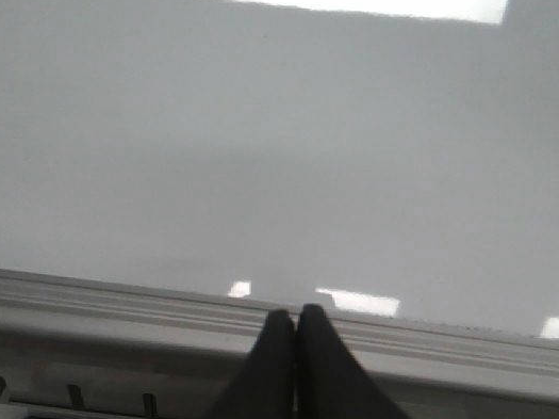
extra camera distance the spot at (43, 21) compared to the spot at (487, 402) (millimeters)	27
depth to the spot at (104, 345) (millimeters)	168
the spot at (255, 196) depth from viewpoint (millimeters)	186
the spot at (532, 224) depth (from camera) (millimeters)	186
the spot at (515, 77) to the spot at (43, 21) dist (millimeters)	172
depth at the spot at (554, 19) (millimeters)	192
